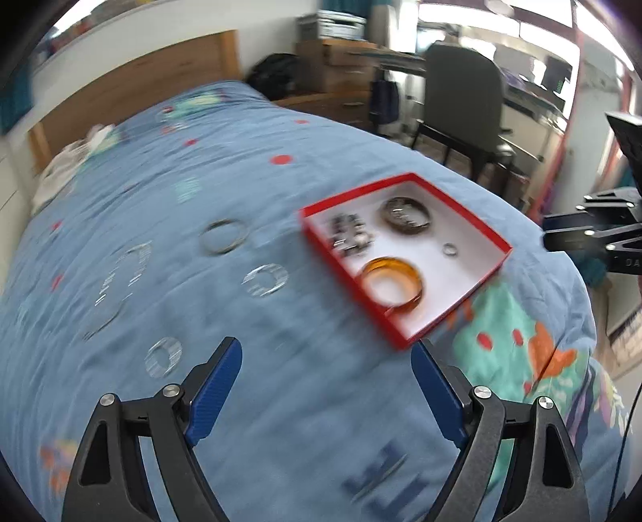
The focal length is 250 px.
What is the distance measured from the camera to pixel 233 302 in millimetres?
251

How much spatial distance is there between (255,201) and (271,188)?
4.2 cm

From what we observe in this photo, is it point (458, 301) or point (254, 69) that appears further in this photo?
point (254, 69)

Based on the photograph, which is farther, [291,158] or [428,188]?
[291,158]

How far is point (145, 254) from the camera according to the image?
298 millimetres

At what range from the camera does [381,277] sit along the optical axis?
27.7 centimetres

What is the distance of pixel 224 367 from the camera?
0.288ft

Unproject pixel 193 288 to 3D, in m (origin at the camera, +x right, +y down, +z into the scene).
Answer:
(-0.156, 0.017, 0.261)

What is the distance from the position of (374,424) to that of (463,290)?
183 mm

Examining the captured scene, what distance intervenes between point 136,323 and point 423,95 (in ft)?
4.17

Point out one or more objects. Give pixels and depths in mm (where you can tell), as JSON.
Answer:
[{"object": "blue bedspread", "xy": [281, 402], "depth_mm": 189}, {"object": "twisted silver ring", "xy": [163, 357]}, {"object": "red box", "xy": [405, 341], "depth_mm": 202}, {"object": "thin metal bangle", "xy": [224, 237]}, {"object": "chain bracelet", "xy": [120, 277]}]

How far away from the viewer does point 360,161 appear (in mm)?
448

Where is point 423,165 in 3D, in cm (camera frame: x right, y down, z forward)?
(20.5, -22.8, 45.9)

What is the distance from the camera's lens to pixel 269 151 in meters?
0.51

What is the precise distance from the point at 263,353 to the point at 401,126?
6.598ft

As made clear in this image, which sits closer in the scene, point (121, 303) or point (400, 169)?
point (121, 303)

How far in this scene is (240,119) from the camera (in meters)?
0.73

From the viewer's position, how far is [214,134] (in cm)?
63.0
